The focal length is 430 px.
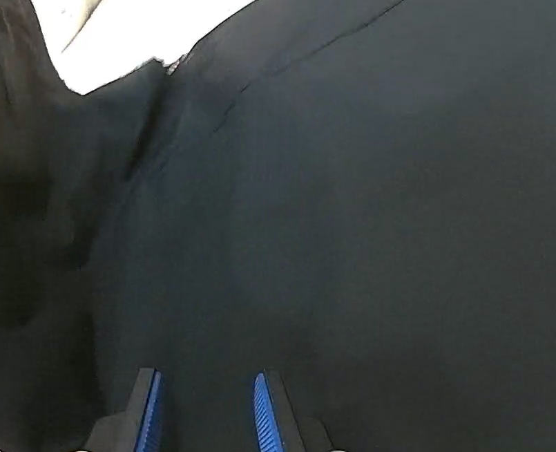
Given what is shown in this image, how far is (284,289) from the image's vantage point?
6.29 inches

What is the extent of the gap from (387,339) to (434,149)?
6.6 cm

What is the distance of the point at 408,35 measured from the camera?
0.552 feet

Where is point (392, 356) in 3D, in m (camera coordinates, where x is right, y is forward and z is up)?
(0.037, 0.128, -0.040)

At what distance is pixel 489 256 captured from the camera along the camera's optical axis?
0.12 m

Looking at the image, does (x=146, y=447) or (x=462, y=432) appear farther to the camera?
(x=462, y=432)

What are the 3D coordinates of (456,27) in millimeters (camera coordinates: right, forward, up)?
(75, 154, 82)

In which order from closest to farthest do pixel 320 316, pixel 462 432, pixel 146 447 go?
1. pixel 146 447
2. pixel 462 432
3. pixel 320 316

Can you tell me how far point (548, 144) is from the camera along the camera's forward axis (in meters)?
0.12

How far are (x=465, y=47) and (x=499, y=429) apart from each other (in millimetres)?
133

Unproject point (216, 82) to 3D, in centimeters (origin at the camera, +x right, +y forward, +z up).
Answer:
(-3.2, 23.3, 8.1)

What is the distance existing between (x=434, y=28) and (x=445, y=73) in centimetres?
2.7

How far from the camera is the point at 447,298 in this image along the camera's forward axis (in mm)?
125

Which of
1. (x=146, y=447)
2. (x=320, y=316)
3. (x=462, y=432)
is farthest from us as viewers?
(x=320, y=316)

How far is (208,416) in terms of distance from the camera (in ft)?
0.53

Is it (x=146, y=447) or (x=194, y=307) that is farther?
(x=194, y=307)

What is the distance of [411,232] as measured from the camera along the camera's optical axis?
0.14 meters

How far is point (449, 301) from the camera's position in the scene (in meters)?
0.12

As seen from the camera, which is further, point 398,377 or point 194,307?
point 194,307

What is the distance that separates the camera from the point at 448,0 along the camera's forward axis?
0.16 metres

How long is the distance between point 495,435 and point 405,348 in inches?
1.58

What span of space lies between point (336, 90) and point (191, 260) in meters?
0.10

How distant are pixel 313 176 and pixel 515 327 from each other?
9.4cm
